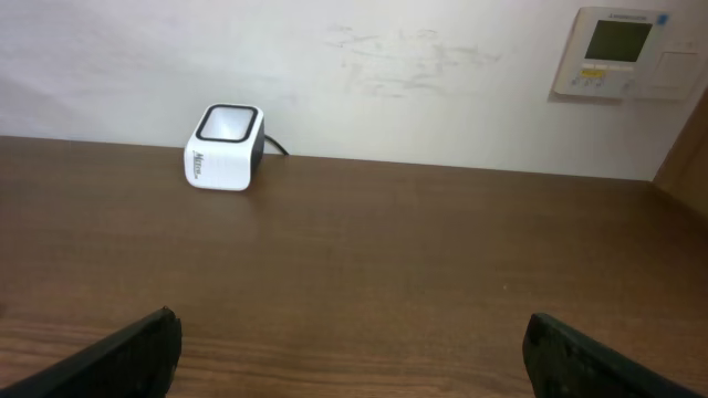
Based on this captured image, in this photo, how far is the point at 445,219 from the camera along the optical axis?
480 millimetres

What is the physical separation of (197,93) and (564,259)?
0.581 metres

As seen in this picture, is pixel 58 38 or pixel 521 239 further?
pixel 58 38

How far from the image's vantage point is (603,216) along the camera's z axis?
20.62 inches

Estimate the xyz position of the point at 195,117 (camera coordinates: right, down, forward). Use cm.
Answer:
(-26.2, -13.5, 60.2)

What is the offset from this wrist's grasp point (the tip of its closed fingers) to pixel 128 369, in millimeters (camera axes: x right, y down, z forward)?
(-46, 1, -21)

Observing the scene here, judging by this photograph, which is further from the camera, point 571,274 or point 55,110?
point 55,110

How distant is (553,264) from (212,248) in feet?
1.260

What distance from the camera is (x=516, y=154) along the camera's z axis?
2.088 feet

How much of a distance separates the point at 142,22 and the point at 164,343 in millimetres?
598

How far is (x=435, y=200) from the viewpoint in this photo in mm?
523

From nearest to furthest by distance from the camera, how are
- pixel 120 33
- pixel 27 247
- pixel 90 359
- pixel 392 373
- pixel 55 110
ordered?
1. pixel 90 359
2. pixel 392 373
3. pixel 27 247
4. pixel 120 33
5. pixel 55 110

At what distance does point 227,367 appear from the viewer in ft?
0.874

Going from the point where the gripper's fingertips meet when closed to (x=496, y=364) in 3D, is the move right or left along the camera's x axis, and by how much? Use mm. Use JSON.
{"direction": "right", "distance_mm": 117}

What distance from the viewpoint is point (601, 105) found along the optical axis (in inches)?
23.42

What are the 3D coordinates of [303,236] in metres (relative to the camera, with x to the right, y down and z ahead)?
(-0.055, 0.045, 0.422)

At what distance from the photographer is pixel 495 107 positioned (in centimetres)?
59.6

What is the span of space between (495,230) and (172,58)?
54.2 cm

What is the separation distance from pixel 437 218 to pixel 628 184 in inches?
16.38

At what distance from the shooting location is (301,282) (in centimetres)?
35.4

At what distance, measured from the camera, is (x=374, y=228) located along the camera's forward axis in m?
0.448

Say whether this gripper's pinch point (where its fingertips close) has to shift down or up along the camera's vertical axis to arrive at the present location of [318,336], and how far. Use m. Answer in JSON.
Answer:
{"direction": "down", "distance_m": 0.080}

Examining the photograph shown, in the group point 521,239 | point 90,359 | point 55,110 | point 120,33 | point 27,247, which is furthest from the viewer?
point 55,110

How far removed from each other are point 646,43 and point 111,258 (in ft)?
2.566

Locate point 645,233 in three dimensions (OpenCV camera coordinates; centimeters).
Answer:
(40.6, 5.0, 48.9)

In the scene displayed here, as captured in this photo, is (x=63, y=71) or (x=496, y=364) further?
(x=63, y=71)

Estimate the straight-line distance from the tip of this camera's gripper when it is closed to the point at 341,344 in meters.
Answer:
0.215
